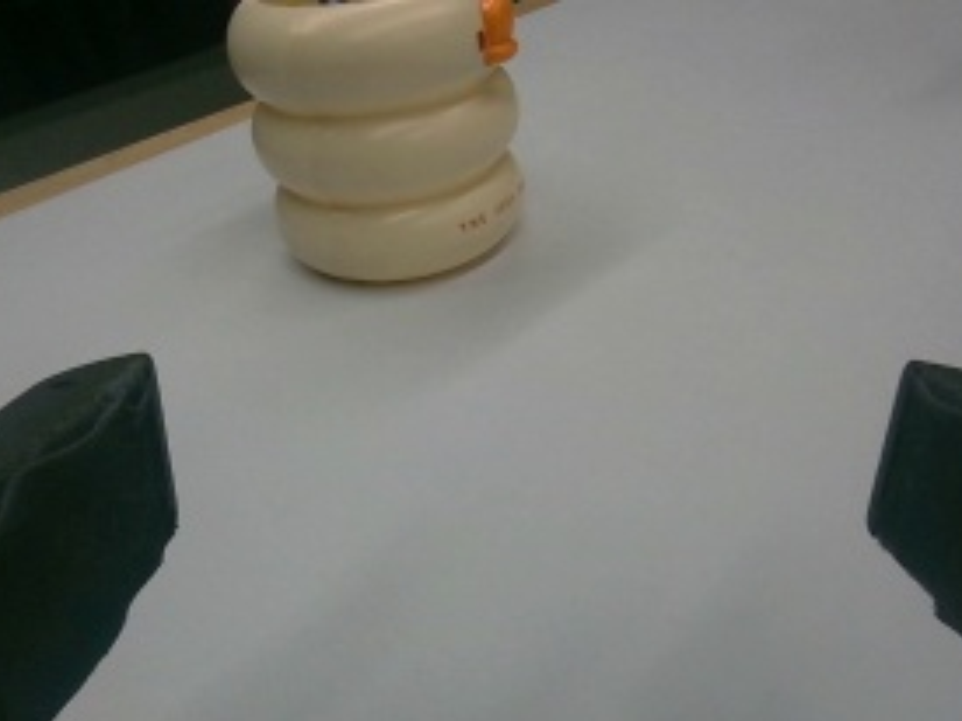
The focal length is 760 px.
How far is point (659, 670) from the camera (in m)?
0.16
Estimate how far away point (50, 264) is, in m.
0.35
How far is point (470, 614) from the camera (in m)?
0.18
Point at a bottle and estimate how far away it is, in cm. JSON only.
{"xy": [379, 82], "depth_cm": 24.6}
